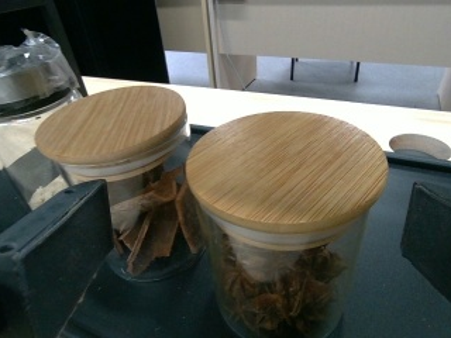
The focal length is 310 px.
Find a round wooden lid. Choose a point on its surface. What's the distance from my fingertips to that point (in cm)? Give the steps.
Where the fingertips would meet: pixel (250, 187), depth ≈ 11.2 cm
Round wooden lid: pixel (116, 123), depth ≈ 13.4 cm
Ahead = object depth - fingertip depth = 13.4 - 11.2 = 2.2 cm
Right of the fingertips ≈ -5.7 cm
Down from the fingertips ≈ -2.7 cm
Total distance = √(ahead² + right² + down²) = √(2.2² + (-5.7)² + (-2.7)²) = 6.7 cm
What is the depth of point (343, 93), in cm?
188.5
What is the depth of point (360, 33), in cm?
133.0
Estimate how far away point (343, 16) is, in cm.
131.7
